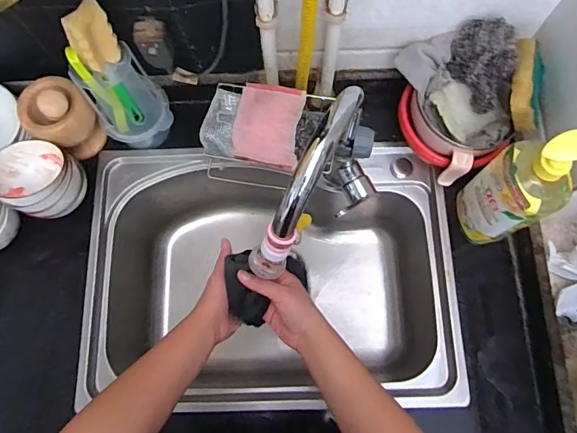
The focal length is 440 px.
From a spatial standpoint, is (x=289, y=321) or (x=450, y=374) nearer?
(x=289, y=321)

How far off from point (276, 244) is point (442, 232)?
1.222 feet

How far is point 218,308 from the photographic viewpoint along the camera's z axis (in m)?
0.531

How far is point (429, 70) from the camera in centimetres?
63.7

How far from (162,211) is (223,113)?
34.4 cm

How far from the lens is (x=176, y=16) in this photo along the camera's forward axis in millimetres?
591

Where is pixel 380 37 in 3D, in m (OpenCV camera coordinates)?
(0.140, -0.271, 0.665)

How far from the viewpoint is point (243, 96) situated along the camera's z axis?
1.938ft

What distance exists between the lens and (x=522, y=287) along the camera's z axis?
2.186ft

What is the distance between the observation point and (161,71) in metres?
0.679

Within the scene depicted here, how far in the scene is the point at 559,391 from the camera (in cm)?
59.6

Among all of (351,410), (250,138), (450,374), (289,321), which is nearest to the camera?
(351,410)

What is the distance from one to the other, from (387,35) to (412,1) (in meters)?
0.081

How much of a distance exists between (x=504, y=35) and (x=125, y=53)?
51.5 cm

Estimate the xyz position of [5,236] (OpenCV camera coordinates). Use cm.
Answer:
(-43.7, 3.1, 67.1)

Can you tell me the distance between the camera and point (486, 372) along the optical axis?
0.876 meters

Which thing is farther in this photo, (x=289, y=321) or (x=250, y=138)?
(x=250, y=138)

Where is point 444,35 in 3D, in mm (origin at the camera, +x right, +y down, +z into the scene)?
(226, -263, 638)

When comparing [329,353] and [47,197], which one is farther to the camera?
[47,197]

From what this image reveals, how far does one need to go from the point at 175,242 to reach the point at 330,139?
55.9 cm

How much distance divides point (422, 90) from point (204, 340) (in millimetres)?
467

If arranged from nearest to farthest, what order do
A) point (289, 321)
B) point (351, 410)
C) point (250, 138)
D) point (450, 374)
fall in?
1. point (351, 410)
2. point (289, 321)
3. point (250, 138)
4. point (450, 374)

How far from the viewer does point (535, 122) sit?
24.26 inches
